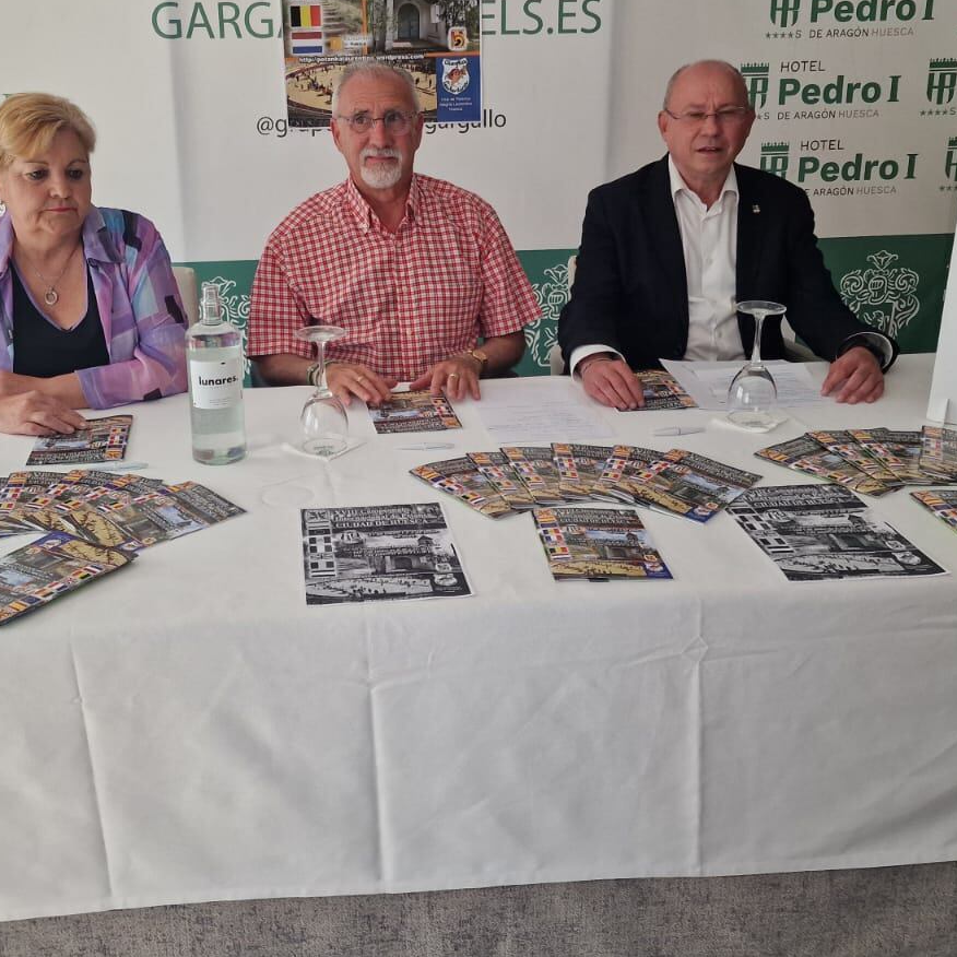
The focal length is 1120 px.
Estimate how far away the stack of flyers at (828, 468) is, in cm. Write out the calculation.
Edges: (776, 443), (900, 487)
True size ≈ 21.8 cm
Size in pixels = √((900 - 776)² + (487 - 443)²) = 132 px
Depth = focal length · true size / size in pixels = 1120 · 21.8 / 132 = 185.0 cm
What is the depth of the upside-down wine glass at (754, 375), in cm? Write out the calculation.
Edges: (759, 300), (751, 430)
True size ≈ 23.7 cm
Size in pixels = √((759 - 751)² + (430 - 300)²) = 130 px
Depth = focal length · true size / size in pixels = 1120 · 23.7 / 130 = 204.2 cm
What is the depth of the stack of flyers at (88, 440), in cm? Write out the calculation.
Edges: (32, 449), (129, 436)
True size ≈ 17.9 cm
Size in pixels = √((129 - 32)² + (449 - 436)²) = 98 px
Depth = focal length · true size / size in pixels = 1120 · 17.9 / 98 = 204.6 cm
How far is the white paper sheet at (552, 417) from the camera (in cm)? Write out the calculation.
Edges: (479, 417), (601, 412)
True size ≈ 23.2 cm
Size in pixels = √((601 - 479)² + (417 - 412)²) = 122 px
Depth = focal length · true size / size in pixels = 1120 · 23.2 / 122 = 213.0 cm
